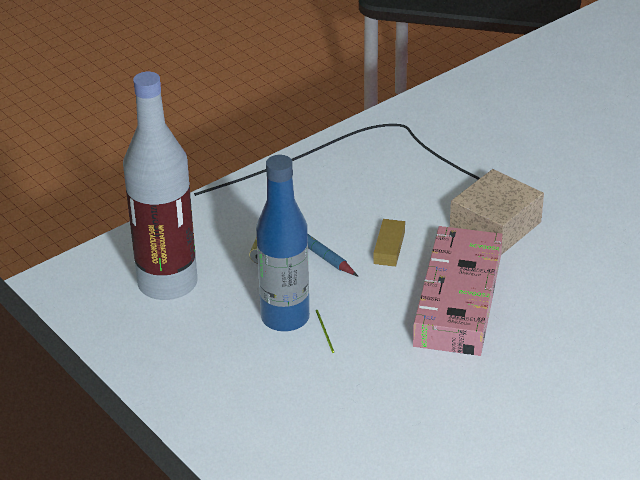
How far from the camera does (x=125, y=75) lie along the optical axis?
369.6cm

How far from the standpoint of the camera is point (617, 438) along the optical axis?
1691mm

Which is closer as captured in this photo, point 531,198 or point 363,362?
point 363,362

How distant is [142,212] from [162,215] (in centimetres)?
2.4

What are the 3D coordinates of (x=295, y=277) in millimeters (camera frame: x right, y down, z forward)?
(-29, 44, 1787)

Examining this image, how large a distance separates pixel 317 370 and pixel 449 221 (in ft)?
1.07

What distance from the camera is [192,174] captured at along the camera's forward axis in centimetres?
337.8

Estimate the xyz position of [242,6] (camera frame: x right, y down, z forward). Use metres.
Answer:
(-0.201, -0.606, 3.943)

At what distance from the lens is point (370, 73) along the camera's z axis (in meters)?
3.14

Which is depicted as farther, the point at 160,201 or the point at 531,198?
the point at 531,198

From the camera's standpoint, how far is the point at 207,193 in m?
2.05

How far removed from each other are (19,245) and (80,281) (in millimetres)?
1322

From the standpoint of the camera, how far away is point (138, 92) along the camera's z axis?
1721 millimetres

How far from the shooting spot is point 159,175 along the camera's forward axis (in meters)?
1.77

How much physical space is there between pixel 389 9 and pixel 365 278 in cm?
123.1

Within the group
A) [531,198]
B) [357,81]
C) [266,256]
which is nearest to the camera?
[266,256]

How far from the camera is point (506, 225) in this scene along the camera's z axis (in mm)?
1916

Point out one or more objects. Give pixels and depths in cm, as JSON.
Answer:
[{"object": "bottle", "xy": [159, 200], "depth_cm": 178.6}, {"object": "box", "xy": [458, 291], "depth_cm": 182.9}]
